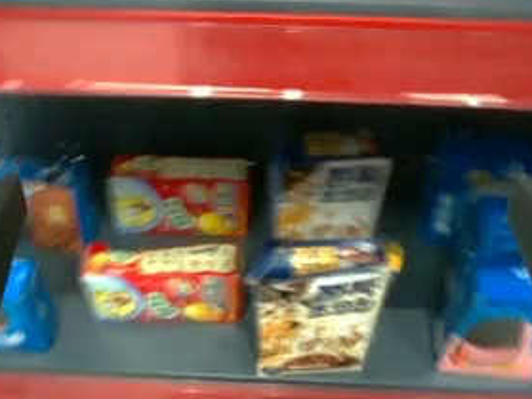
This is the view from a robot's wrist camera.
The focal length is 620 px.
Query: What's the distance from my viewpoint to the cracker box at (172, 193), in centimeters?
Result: 65.3 cm.
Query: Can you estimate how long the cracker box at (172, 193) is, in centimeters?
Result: 14.7 cm.
